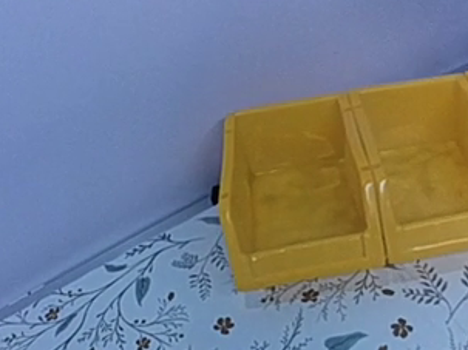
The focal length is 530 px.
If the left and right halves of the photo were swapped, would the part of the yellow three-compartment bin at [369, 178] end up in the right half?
No.
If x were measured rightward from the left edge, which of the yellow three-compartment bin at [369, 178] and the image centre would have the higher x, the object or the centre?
The object.
